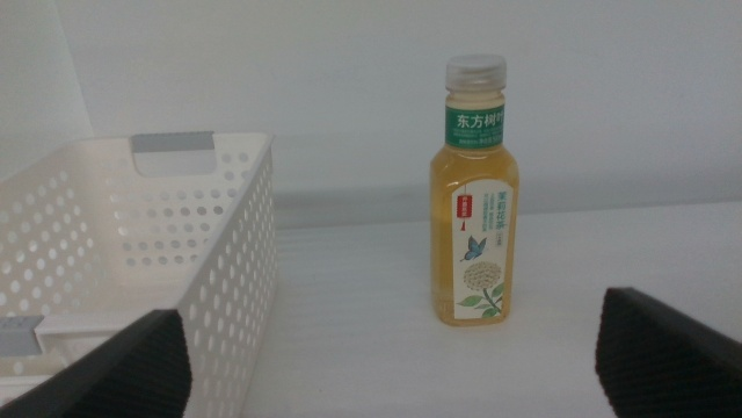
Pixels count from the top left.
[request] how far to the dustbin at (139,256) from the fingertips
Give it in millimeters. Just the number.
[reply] 435
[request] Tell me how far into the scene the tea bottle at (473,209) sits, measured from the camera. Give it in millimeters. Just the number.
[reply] 370
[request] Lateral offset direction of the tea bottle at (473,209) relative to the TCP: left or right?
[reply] right
